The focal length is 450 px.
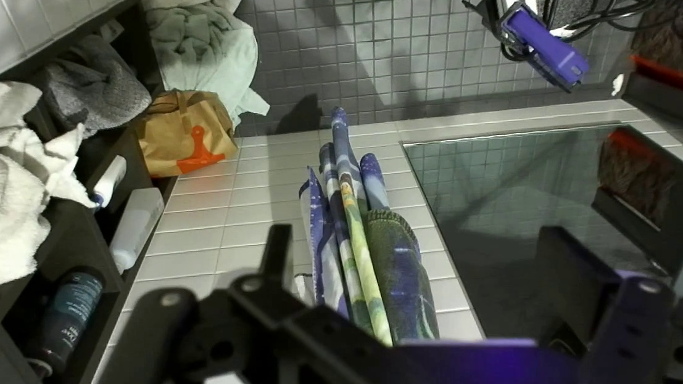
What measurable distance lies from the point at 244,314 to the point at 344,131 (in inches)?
33.53

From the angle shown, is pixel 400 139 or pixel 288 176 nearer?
pixel 288 176

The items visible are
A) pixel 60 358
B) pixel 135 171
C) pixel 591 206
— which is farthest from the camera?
pixel 591 206

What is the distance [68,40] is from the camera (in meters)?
0.69

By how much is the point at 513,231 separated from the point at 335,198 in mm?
1199

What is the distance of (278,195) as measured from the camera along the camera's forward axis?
3.650ft

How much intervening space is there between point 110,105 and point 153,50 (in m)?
0.35

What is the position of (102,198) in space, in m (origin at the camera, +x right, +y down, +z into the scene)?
(-0.461, 0.013, 0.861)

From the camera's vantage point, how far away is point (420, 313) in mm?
595

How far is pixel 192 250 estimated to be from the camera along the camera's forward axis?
939 millimetres

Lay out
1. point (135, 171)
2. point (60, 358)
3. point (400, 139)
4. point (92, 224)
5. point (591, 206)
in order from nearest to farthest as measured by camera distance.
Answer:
1. point (60, 358)
2. point (92, 224)
3. point (135, 171)
4. point (400, 139)
5. point (591, 206)

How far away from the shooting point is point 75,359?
0.68m

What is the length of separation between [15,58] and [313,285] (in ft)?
1.66

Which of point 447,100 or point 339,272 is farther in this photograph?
point 447,100

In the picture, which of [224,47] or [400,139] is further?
[400,139]

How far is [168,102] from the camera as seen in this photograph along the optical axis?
3.627 ft

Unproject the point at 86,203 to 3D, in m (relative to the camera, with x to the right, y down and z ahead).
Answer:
(-0.401, 0.018, 0.704)

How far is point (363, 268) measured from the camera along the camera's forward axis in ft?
2.08

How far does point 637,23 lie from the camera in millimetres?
1328

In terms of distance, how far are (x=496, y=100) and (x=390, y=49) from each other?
0.39 meters

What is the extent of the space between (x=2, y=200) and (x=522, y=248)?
1.73 m

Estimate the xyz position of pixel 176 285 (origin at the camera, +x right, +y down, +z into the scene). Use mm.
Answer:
(-314, 179, 854)

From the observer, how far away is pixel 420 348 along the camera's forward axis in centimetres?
9.7
